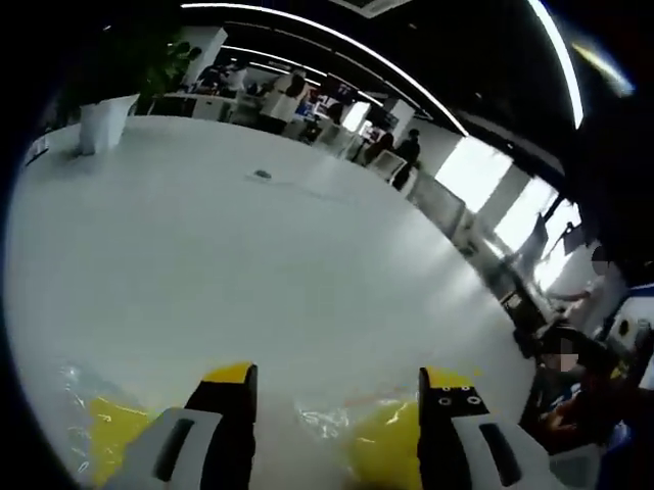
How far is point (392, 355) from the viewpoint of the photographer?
0.211 metres

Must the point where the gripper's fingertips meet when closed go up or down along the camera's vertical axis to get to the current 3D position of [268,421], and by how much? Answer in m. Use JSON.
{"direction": "down", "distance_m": 0.054}

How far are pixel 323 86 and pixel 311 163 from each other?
2.780 m

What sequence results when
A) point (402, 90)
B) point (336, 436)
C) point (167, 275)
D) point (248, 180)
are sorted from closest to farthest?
point (336, 436) < point (167, 275) < point (248, 180) < point (402, 90)

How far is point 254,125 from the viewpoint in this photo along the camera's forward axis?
2360 mm

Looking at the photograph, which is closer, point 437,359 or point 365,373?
point 365,373

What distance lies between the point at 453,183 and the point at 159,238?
571.7 cm

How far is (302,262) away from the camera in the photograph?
0.840ft

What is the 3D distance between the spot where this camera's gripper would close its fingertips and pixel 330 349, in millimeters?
65

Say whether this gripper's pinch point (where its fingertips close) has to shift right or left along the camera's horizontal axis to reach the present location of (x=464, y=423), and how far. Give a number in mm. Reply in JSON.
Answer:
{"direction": "right", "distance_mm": 48}

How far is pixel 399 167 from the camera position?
106.32 inches

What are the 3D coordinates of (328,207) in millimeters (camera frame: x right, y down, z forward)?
(-19, -116, 414)

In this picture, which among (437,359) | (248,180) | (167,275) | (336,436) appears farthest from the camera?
(248,180)

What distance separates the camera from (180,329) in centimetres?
12.7

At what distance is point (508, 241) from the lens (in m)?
3.419

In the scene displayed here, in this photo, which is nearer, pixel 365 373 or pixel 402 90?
pixel 365 373

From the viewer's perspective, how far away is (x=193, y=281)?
0.162 metres

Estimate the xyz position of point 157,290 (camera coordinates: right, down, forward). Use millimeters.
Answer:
(-153, 20, 135)

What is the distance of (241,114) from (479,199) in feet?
16.132

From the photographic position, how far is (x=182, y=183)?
0.251 m

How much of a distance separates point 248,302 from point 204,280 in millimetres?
47

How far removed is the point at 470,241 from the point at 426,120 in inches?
215.17

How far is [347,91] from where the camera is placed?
2.402 metres

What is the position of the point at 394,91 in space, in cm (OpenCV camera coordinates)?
(161.0, -500.3, 449.6)

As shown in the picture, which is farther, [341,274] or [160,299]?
[341,274]

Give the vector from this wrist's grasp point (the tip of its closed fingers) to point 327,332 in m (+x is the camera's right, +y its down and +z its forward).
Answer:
(-0.008, 0.011, 0.073)

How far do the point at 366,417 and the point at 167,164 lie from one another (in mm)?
469
